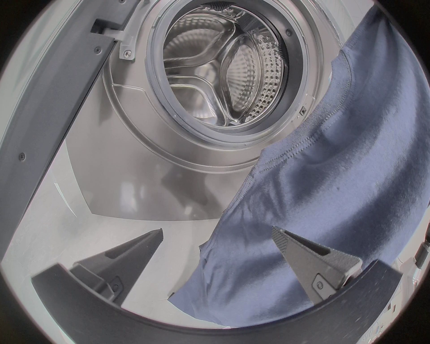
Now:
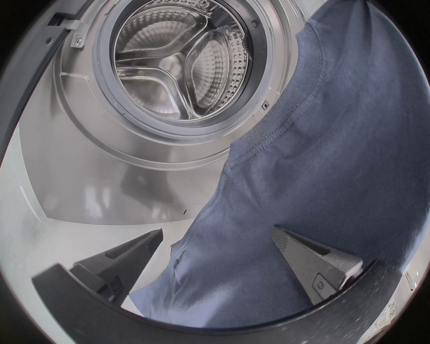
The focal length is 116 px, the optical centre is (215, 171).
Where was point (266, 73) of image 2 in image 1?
[303, 81]
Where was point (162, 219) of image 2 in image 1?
[193, 217]
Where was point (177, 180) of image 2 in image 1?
[215, 183]
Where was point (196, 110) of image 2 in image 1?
[232, 114]
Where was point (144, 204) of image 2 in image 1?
[179, 203]
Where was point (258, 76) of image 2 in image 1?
[296, 84]
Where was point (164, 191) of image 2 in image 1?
[201, 192]
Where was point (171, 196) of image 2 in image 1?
[207, 197]
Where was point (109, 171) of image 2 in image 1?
[153, 171]
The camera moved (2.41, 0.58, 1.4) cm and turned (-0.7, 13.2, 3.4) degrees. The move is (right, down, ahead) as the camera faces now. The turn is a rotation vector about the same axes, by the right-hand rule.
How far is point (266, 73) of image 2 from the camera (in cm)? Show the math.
In image 1: (303, 81)
Lens distortion: too large to triangulate
Depth by eye ≈ 19.7 cm
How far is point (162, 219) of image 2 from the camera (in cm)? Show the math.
In image 1: (193, 217)
Lens distortion: too large to triangulate
Depth by eye ≈ 33.1 cm
